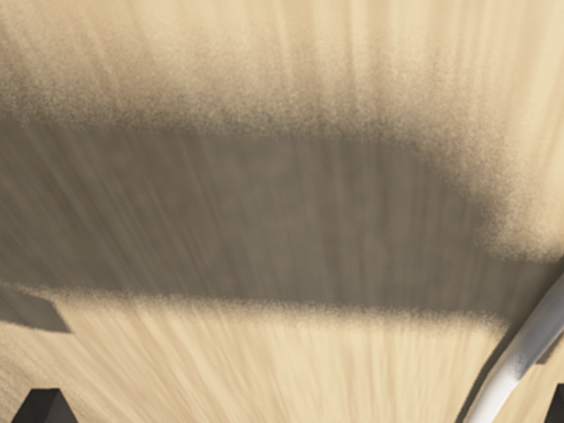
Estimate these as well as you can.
The side-to-side move that centers the gripper on point (x=345, y=222) is 0.3 inches to the right.
Relative to my fingers, point (x=61, y=206) is on my left.
The axial distance from the jaws to point (x=345, y=222) is 0.3 inches.
